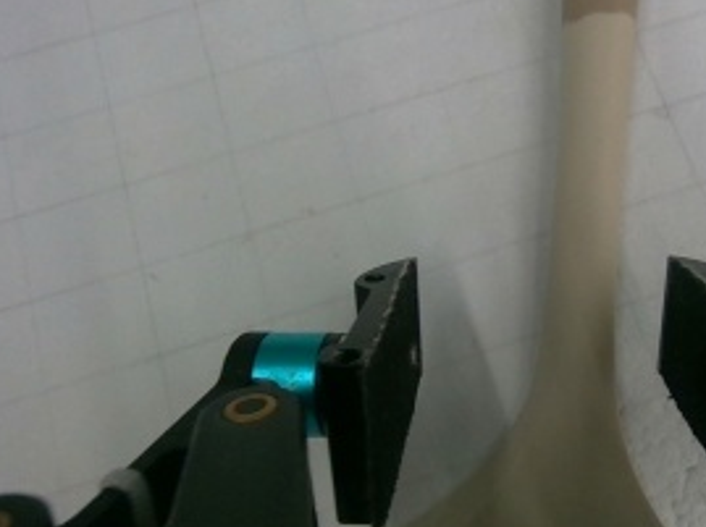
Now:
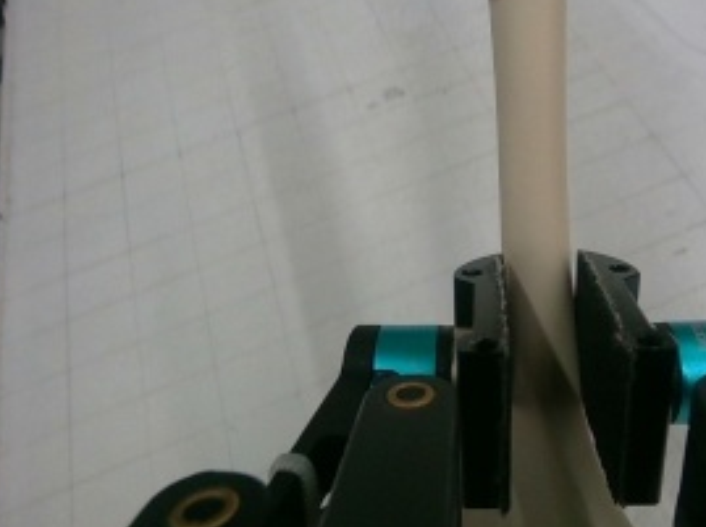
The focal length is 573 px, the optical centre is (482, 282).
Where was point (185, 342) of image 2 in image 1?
[77, 146]
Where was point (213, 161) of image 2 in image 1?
out of view
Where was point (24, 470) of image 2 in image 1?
out of view
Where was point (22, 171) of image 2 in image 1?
out of view
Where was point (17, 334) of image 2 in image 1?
out of view
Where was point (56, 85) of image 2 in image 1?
out of view
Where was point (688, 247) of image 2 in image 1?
out of view
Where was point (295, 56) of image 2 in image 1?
out of view
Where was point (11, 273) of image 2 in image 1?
out of view
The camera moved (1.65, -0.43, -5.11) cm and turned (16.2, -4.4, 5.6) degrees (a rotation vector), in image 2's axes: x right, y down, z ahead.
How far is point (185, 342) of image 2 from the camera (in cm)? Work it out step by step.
Same point in image 1: (77, 146)
Lens distortion: small
Corrected for the turn = (77, 146) rotated by (-16.2, 4.4, -5.6) degrees = (143, 348)
Parallax in x = 143 - 185 = -42 px
Pixels from centre = 143 - 482 = -339 px
Depth = (focal length × move right - pixels from centre × move ahead) / parallax = (573 × 1.65 - (-339) × (-5.11)) / (-42) = (945.45 - 1732.29) / (-42) = -786.84 / (-42) = 18.7 cm
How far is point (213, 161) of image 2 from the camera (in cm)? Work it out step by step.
Same point in image 1: out of view, so can't triangulate
Depth ≈ 22.2 cm
